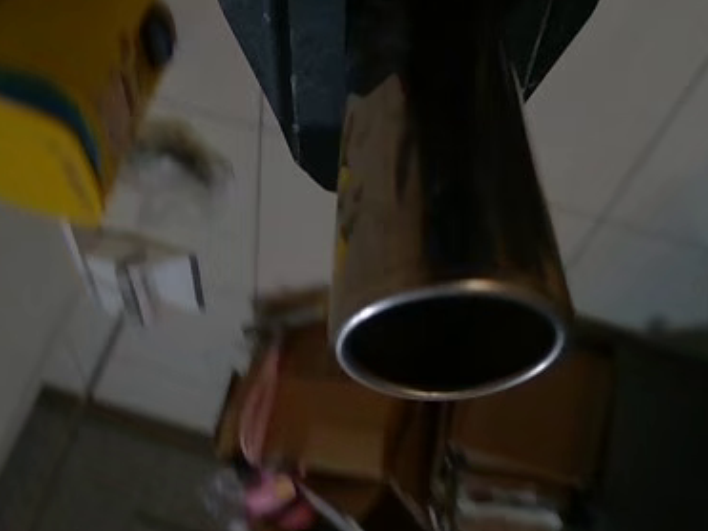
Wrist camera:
Operator: Guess how far the point at x=449, y=486 is from the lens. Tell me briefly.
Robot: Close to 47.6 in.
Operator: What distance separates the point at x=556, y=327 from the camera? Tell me briefly.
Robot: Maybe 2.6 in.
Operator: Along the viewing direction, how far away is the point at x=44, y=16? Tell me briefly.
Robot: 36.0 in, roughly.
Operator: distance the point at x=12, y=140 and the point at x=502, y=377
Tell me briefly.
Robot: My estimate is 36.4 in.
Operator: For this image, is the point at x=12, y=140 less than 18 in away from the camera? Reply YES or NO.
Robot: NO
Operator: From this vantage point, how far off is the point at x=502, y=377? Tell me briefly.
Robot: That's 2.9 in.
